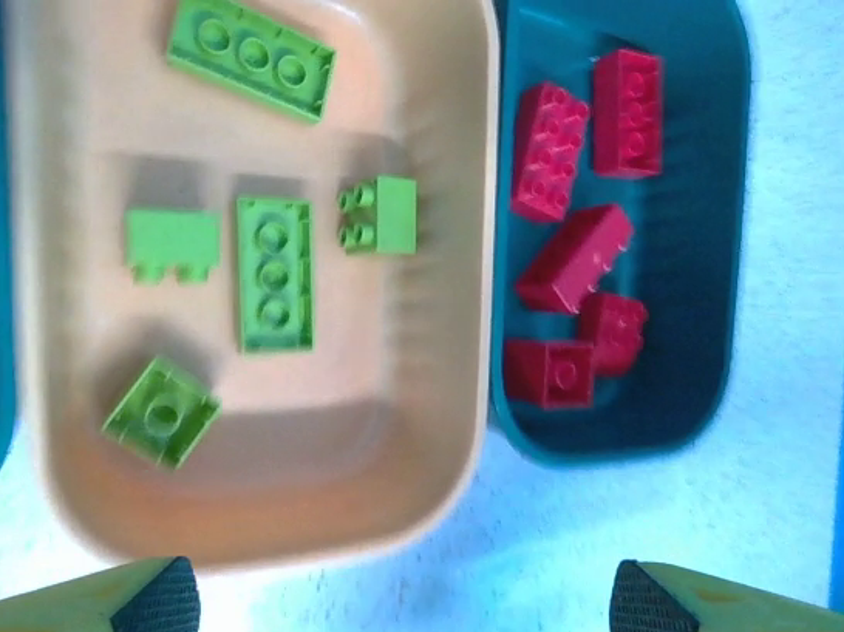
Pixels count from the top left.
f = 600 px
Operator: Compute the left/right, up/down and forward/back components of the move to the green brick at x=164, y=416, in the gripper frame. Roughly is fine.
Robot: 9 cm to the left, 5 cm down and 13 cm forward
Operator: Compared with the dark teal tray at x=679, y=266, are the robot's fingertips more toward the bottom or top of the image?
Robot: bottom
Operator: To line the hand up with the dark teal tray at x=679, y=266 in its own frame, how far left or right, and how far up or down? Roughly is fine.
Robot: 16 cm to the right and 3 cm down
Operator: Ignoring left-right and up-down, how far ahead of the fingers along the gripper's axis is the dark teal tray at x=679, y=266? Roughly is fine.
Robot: 27 cm
